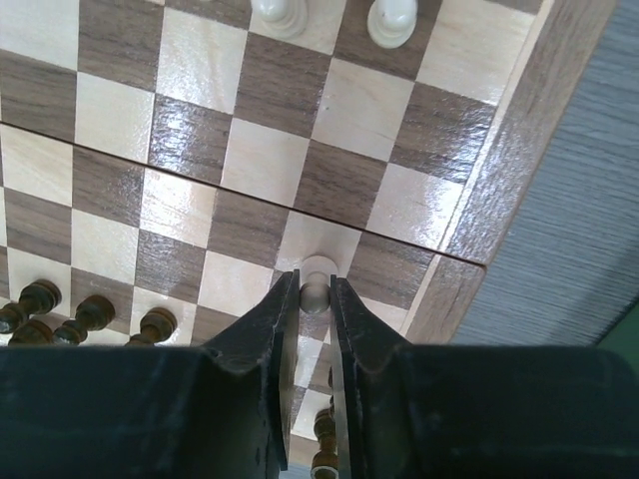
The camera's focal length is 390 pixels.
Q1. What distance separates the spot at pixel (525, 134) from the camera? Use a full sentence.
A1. The camera sees the spot at pixel (525, 134) at a depth of 13.9 cm.

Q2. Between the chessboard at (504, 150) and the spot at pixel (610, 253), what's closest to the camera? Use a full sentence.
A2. Between the chessboard at (504, 150) and the spot at pixel (610, 253), the one more in the foreground is the chessboard at (504, 150).

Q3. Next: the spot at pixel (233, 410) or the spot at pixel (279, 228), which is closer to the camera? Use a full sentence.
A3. From the camera's viewpoint, the closer of the spot at pixel (233, 410) and the spot at pixel (279, 228) is the spot at pixel (233, 410).

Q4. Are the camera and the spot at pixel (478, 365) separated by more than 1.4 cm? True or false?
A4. True

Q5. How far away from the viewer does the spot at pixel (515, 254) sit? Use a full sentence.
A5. Seen from the camera, the spot at pixel (515, 254) lies at a depth of 18.3 cm.

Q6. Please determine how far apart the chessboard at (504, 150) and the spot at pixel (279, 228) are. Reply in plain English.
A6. Straight-line distance, the chessboard at (504, 150) to the spot at pixel (279, 228): 9.1 cm.

